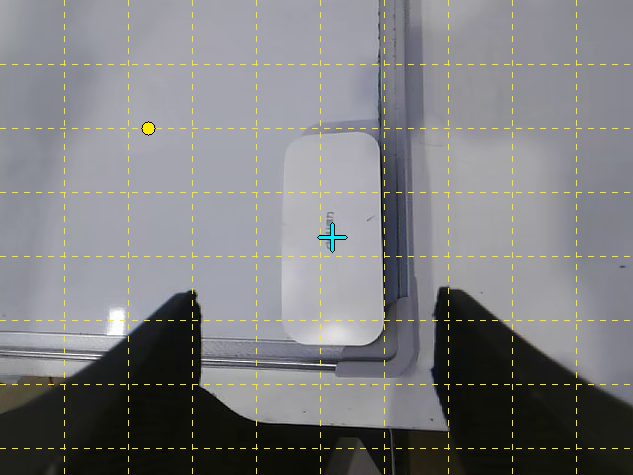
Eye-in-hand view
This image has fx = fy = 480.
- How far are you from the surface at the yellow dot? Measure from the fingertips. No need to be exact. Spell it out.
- Two hundred ninety-eight millimetres
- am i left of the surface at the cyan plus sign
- Yes
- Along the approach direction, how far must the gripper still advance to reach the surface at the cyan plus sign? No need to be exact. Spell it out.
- One hundred fifty-nine millimetres
